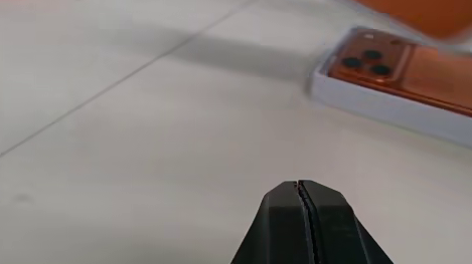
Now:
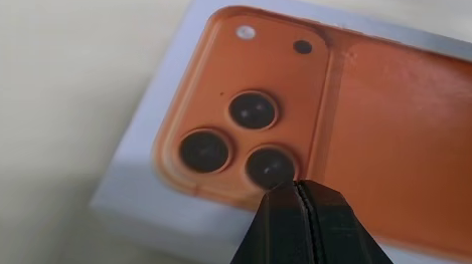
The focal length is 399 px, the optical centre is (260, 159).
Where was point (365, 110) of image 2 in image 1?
[426, 43]
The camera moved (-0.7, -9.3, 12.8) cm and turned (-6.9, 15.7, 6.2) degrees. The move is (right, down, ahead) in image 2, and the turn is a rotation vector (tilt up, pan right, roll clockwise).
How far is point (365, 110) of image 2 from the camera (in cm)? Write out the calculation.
Match in image 1: (426, 43)
Lens distortion: small
With the camera's turn undone = (426, 43) rotated by (6.9, -15.7, -6.2) degrees = (297, -13)
Shift in y = -13 - 110 = -123 px
Pixels from centre = -13 - 159 = -172 px
Depth = (focal length * move down - pixels from centre * move ahead) / shift = (399 * (-9.3) - (-172) * 12.8) / (-123) = (-3710.7 - (-2201.6)) / (-123) = -1509.1 / (-123) = 12.3 cm
